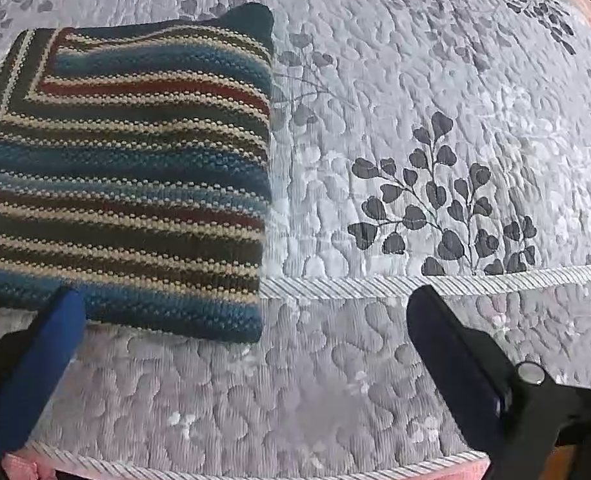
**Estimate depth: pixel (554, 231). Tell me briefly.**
Pixel (554, 231) sits 33.8 centimetres from the camera.

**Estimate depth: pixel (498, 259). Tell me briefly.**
Pixel (498, 259) sits 32.0 centimetres from the camera.

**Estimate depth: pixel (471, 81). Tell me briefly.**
Pixel (471, 81) sits 38.7 centimetres from the camera.

